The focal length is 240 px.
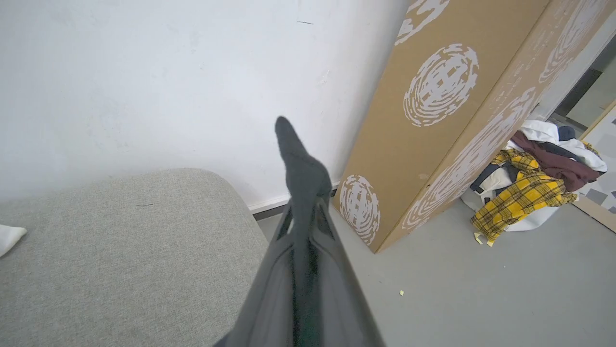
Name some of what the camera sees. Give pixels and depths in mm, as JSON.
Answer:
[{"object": "floor", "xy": [481, 299], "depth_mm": 707}, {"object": "tall cardboard box", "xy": [432, 120], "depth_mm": 510}]

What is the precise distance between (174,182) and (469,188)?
3.516 ft

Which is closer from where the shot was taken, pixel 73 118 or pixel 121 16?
pixel 121 16

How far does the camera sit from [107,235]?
286mm

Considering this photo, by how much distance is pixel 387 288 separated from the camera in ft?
2.24

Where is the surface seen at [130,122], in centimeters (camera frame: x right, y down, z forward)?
(-31.8, -9.1, 41.7)

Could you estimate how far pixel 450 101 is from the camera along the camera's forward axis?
47.0cm

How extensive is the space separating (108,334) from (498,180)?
111.2 cm

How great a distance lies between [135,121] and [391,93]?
1.815 ft

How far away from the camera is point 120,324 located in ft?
0.71

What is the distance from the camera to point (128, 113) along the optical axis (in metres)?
0.41

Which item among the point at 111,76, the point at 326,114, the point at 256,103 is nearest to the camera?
the point at 111,76

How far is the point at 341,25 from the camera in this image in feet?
1.67

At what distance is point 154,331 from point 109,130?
0.36 m

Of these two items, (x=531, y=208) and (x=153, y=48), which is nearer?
(x=153, y=48)

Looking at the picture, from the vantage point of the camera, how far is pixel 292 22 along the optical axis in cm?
45.1

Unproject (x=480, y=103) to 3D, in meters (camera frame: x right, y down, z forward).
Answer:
(0.319, -0.126, 0.425)

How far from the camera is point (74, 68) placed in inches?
13.01
